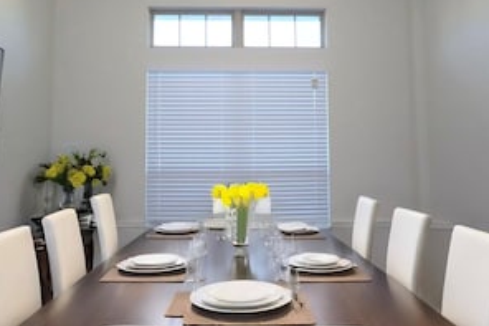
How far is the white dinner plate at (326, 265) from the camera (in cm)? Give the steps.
Opposite edges: (288, 264), (355, 265)
True size ≈ 27.9 cm
Size in the image = √((355 − 288)² + (265 − 264)²) = 67 px
Focal length ≈ 460 px
Depth = focal length × true size ÷ size in the image = 460 × 27.9 ÷ 67 = 191.6 cm
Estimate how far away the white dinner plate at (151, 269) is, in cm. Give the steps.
Opposite edges: (117, 270), (185, 270)
True size ≈ 29.1 cm
Size in the image = 185 − 117 = 68 px
Depth = focal length × true size ÷ size in the image = 460 × 29.1 ÷ 68 = 196.9 cm
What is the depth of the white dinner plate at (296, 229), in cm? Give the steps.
Opposite edges: (278, 229), (319, 229)
True size ≈ 25.9 cm
Size in the image = 319 − 278 = 41 px
Depth = focal length × true size ÷ size in the image = 460 × 25.9 ÷ 41 = 290.6 cm
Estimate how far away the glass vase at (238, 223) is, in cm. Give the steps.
Opposite edges: (238, 206), (238, 247)
True size ≈ 20.0 cm
Size in the image = 247 − 206 = 41 px
Depth = focal length × true size ÷ size in the image = 460 × 20.0 ÷ 41 = 224.4 cm
